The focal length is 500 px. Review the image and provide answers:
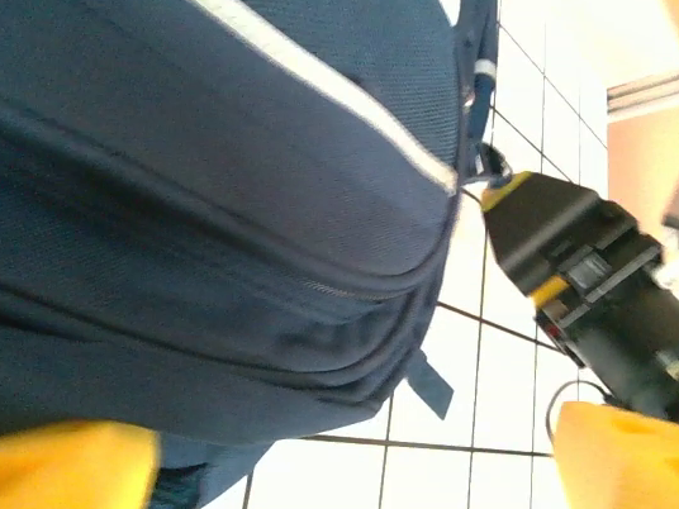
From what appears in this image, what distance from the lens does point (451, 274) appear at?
386mm

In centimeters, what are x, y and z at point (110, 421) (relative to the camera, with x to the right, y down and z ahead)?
(-3.8, 2.8, 8.4)

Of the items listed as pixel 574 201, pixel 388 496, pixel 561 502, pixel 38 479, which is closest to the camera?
pixel 38 479

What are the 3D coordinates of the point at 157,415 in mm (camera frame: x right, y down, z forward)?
(-33, 29, 91)

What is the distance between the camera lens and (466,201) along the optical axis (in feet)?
1.357

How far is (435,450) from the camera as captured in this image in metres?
0.351

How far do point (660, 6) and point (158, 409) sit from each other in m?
0.750

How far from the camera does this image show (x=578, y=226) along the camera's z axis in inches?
9.51

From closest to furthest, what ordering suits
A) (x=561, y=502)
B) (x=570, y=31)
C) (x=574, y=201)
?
(x=574, y=201)
(x=561, y=502)
(x=570, y=31)

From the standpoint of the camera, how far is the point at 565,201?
245mm

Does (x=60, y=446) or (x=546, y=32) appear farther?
(x=546, y=32)

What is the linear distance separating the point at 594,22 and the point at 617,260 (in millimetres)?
550

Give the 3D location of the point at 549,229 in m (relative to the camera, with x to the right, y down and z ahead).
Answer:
(0.104, -0.012, 0.245)

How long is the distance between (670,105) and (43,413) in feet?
2.828

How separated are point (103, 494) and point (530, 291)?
0.711 ft

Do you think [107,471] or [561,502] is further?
[561,502]

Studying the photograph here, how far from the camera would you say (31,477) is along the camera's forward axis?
0.220 feet

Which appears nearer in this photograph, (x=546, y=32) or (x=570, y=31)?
(x=546, y=32)

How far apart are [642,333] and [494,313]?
195mm

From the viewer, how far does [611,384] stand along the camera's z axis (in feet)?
0.799

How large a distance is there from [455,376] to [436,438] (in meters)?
0.048

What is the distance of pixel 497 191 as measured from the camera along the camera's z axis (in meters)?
0.275

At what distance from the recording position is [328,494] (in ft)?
0.923
